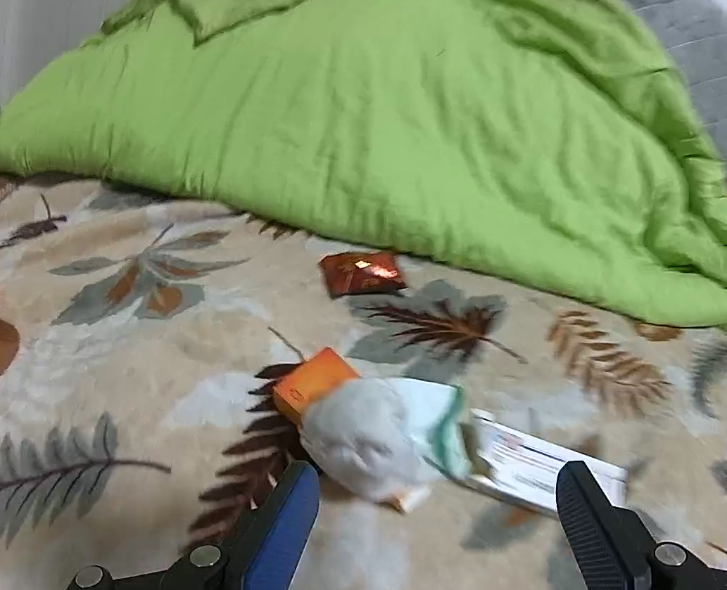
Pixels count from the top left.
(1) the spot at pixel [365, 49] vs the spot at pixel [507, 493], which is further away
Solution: the spot at pixel [365, 49]
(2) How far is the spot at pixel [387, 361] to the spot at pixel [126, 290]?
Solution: 215 mm
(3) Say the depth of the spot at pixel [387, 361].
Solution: 316 mm
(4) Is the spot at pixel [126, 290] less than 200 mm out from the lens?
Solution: no
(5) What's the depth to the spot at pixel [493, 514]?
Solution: 228 mm
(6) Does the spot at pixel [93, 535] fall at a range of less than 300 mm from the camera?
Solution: yes
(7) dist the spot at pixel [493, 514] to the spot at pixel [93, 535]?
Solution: 231 mm
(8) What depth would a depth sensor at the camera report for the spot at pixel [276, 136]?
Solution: 412 mm
